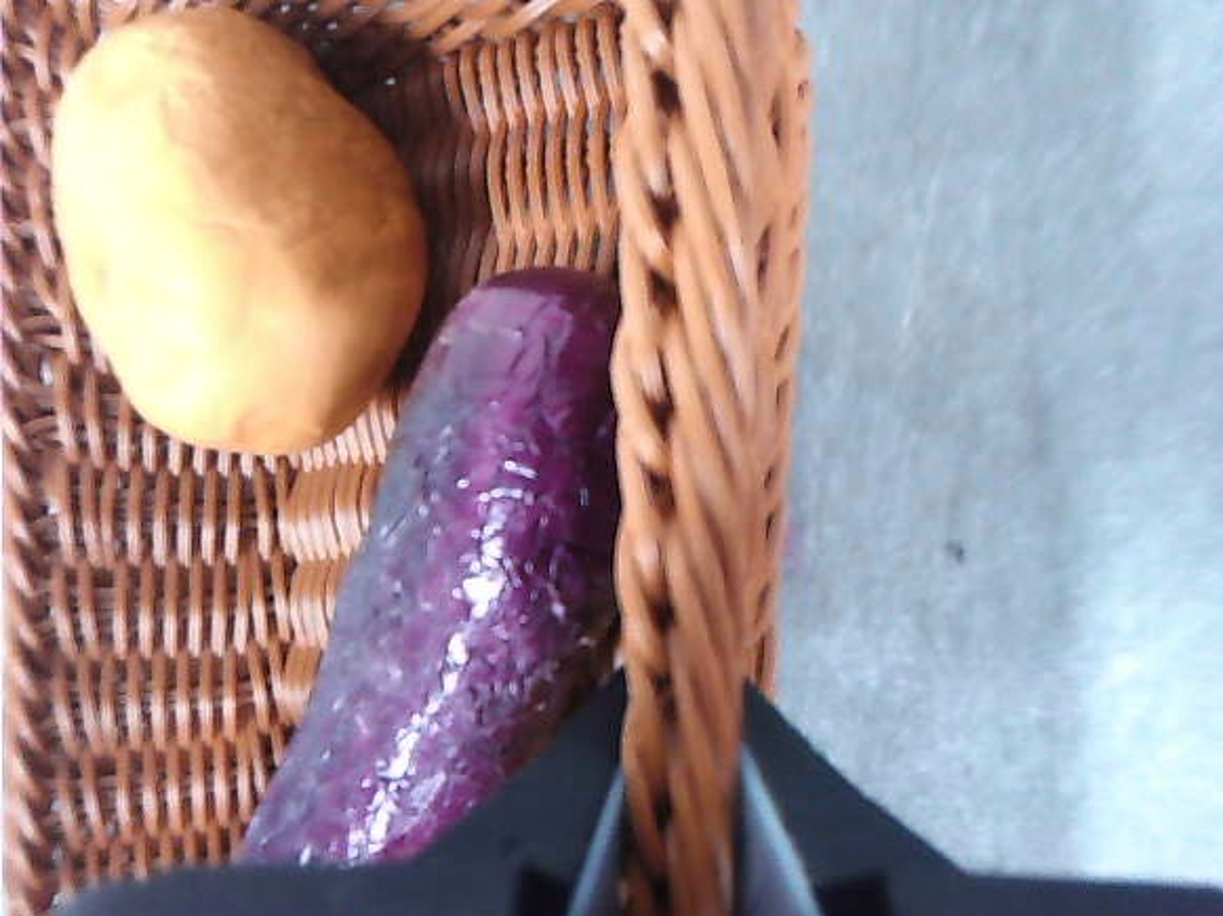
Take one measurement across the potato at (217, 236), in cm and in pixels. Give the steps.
Actual size ≈ 6.3 cm
Endpoints: (83, 319), (382, 135)
Size in pixels = sqrt((382 - 83)^2 + (319 - 135)^2) = 351 px
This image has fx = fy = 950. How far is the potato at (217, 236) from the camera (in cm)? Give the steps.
Depth = focal length * actual size / size in pixels = 950 * 6.3 / 351 = 17.1 cm
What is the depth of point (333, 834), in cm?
12.6
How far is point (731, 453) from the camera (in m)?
0.10
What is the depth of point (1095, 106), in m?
0.18
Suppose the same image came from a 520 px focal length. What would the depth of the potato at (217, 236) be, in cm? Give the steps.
Depth = focal length * actual size / size in pixels = 520 * 6.3 / 351 = 9.3 cm
